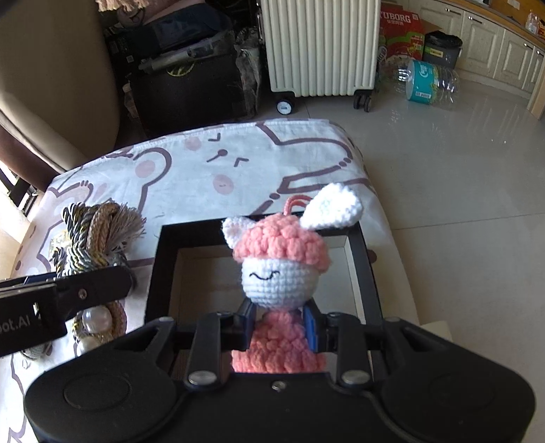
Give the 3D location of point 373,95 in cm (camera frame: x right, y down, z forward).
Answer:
(37.6, -48.5, 86.2)

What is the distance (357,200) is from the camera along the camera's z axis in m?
0.12

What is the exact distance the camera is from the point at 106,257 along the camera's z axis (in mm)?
129

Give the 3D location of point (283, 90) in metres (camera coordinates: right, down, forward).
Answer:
(0.032, -0.420, 0.766)

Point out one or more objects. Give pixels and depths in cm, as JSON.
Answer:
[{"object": "open black box", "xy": [365, 261], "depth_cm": 21.6}]

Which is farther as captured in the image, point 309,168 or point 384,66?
point 384,66

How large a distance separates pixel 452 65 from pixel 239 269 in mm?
1274

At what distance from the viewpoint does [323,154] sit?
40.5 centimetres

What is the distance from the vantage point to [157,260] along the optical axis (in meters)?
0.23

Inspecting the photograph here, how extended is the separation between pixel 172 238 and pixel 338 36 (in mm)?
721

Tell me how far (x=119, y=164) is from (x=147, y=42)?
20.57 inches

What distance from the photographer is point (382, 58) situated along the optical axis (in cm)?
85.0

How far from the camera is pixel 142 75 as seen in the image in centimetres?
67.1

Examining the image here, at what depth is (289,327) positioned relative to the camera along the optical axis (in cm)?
11.8

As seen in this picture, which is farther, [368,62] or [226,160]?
[368,62]

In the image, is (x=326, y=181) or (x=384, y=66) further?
(x=384, y=66)

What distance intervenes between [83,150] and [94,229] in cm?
64.4

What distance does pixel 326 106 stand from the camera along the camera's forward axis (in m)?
0.81
